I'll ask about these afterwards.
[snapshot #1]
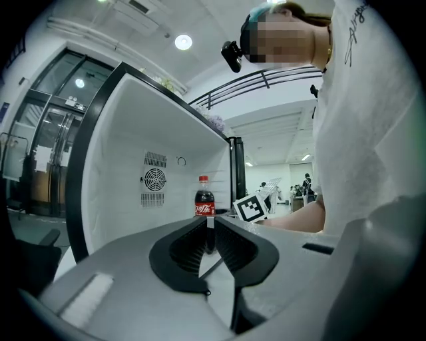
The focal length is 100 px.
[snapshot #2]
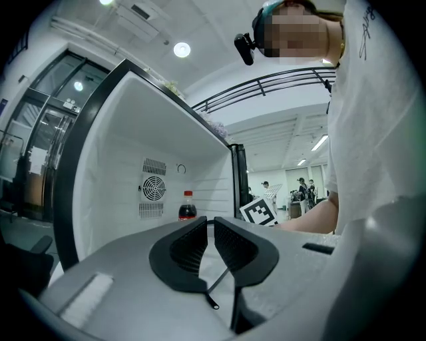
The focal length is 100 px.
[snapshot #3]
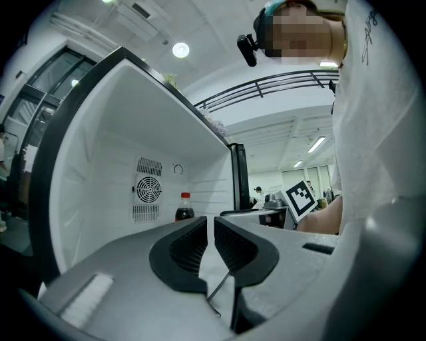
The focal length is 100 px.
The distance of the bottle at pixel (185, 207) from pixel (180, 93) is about 0.30 m.
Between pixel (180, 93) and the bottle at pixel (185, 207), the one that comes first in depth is pixel (180, 93).
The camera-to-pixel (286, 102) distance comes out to 1.56 m.
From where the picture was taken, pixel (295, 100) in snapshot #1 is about 1.36 m away.
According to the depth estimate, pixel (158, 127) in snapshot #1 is 0.26 m from the camera.
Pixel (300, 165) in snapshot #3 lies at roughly 4.42 m from the camera.
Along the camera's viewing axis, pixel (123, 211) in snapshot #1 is 0.24 m out.
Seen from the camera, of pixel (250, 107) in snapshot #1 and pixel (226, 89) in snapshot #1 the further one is pixel (226, 89) in snapshot #1.
